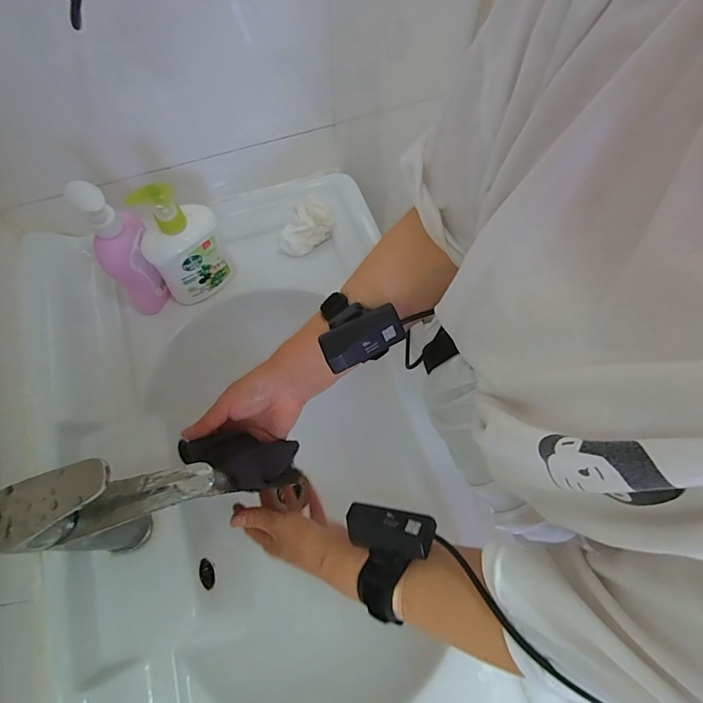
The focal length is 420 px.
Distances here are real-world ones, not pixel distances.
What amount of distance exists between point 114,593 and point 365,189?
2.033 feet

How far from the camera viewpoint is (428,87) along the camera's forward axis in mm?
577

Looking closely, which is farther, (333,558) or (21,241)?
(21,241)

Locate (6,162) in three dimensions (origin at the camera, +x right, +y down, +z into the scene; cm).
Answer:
(-39.4, -21.6, 48.3)

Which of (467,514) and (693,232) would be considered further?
(467,514)

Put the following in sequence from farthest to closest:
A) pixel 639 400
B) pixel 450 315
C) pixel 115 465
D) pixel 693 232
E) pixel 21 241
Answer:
1. pixel 21 241
2. pixel 115 465
3. pixel 450 315
4. pixel 639 400
5. pixel 693 232

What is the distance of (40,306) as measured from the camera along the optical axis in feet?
1.824

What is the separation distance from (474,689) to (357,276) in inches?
16.38

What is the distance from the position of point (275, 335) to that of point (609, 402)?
0.456m

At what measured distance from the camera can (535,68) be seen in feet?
0.685

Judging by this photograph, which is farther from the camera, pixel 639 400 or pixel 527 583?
pixel 527 583

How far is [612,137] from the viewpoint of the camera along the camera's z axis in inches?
6.98

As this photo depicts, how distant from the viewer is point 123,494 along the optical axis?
1.121 feet

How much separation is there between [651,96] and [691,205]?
1.85 inches

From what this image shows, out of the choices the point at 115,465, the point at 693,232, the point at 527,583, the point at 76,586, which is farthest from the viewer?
the point at 115,465

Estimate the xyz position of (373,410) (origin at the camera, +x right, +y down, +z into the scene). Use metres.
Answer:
(0.026, 0.070, 0.501)

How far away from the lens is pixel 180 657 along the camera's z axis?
41.2 cm

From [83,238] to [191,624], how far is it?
0.503 meters

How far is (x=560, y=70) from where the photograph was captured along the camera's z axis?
19.7 centimetres

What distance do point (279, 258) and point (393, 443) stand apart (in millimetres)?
318

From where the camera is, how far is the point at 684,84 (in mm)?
154

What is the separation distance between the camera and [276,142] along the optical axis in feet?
1.850

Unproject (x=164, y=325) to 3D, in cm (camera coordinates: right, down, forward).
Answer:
(-26.9, -3.7, 60.9)
